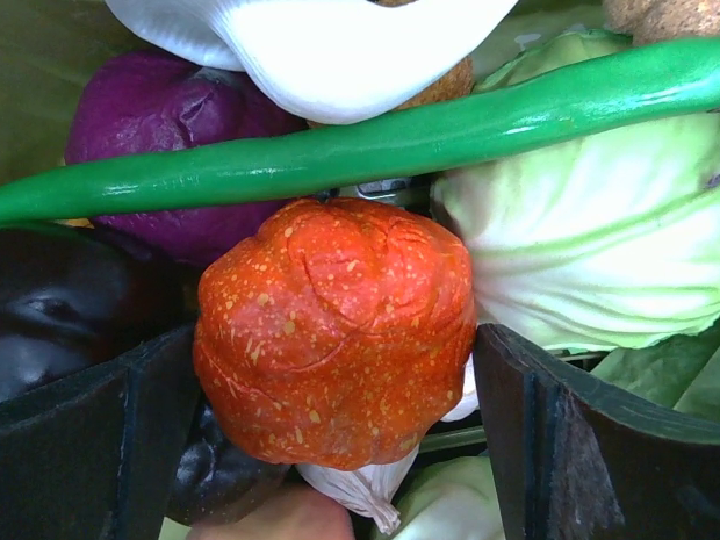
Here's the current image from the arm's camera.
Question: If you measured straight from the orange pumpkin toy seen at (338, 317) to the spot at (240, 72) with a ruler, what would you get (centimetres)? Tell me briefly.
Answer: 7.7 cm

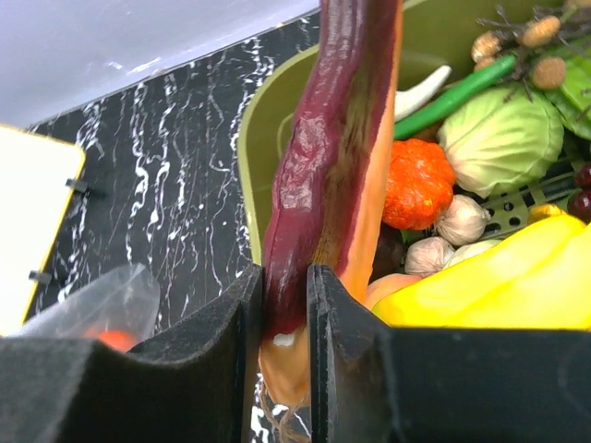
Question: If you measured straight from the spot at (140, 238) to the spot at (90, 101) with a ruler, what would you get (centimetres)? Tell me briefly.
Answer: 31.6 cm

